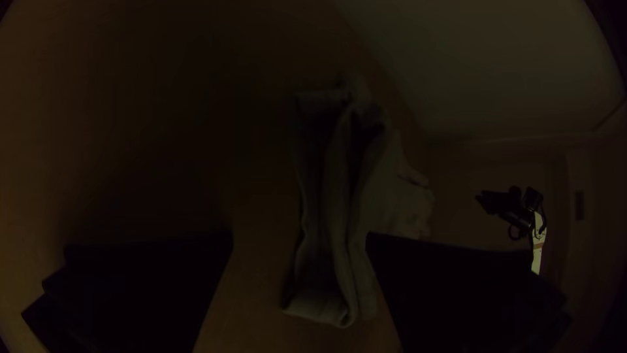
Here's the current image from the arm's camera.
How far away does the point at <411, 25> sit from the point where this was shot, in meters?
0.324
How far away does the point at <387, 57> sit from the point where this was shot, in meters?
0.444
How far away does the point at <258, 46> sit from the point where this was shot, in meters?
0.154
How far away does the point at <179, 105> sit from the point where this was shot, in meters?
0.105
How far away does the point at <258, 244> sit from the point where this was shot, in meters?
0.136
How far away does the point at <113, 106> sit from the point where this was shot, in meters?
0.076
